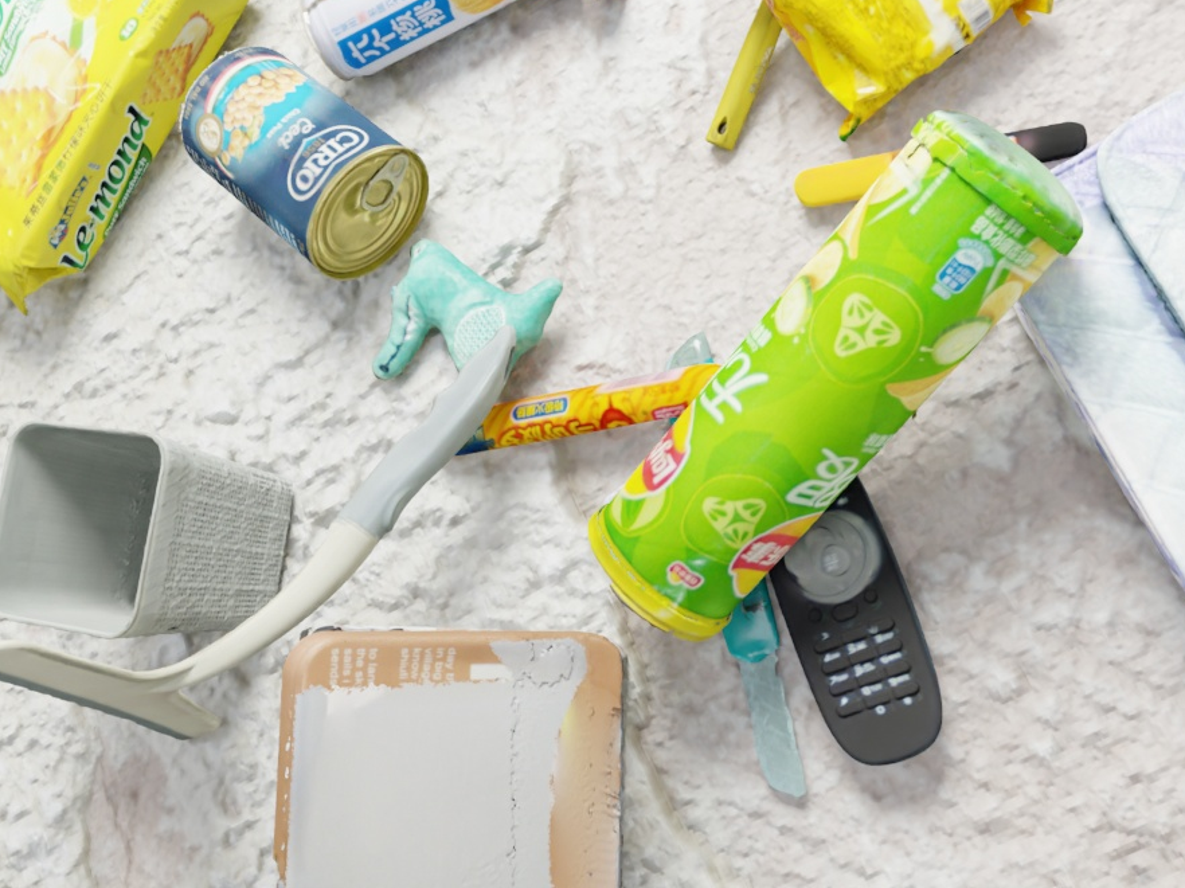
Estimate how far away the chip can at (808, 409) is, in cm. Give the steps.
Edges: (1025, 148), (627, 604)
Physical size across the line of sight ≈ 23.3 cm
Size in the image = √((1025 - 627)² + (604 - 148)²) = 605 px
Focal length ≈ 1230 px
Distance = focal length × physical size / size in the image = 1230 × 23.3 / 605 = 47.4 cm
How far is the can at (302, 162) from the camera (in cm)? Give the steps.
Edges: (201, 74), (404, 243)
Physical size across the line of sight ≈ 13.5 cm
Size in the image = √((404 - 201)² + (243 - 74)²) = 264 px
Distance = focal length × physical size / size in the image = 1230 × 13.5 / 264 = 62.9 cm
